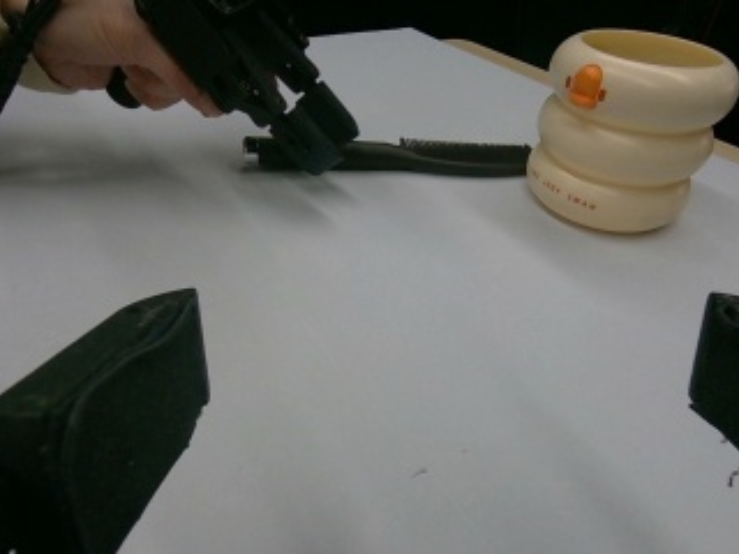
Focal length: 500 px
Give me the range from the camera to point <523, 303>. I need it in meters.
0.251m
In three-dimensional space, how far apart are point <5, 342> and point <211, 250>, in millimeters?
98mm
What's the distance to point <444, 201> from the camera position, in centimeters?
32.6cm
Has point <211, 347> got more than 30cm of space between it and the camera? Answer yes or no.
no
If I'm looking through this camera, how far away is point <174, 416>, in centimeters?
7.6cm
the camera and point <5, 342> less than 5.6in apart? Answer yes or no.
no
